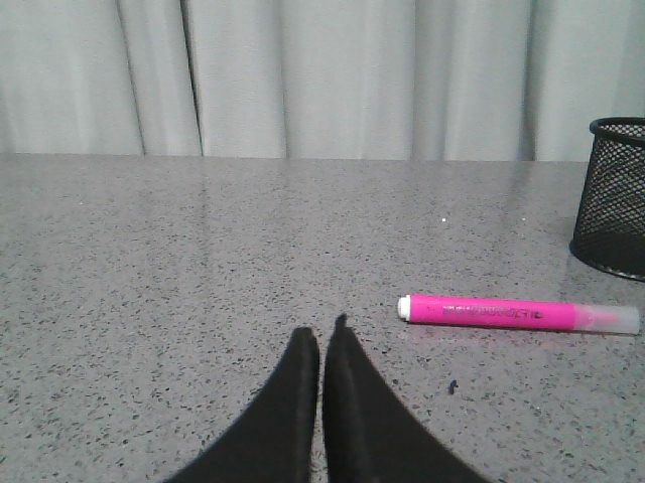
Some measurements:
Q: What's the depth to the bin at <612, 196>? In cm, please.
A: 34.0
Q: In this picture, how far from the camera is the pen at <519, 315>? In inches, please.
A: 11.0
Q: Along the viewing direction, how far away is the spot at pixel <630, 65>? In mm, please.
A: 569
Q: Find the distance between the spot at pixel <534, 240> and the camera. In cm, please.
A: 39.8
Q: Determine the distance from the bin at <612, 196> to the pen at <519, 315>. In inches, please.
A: 4.9
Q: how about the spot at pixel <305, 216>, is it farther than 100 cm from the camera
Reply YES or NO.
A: NO
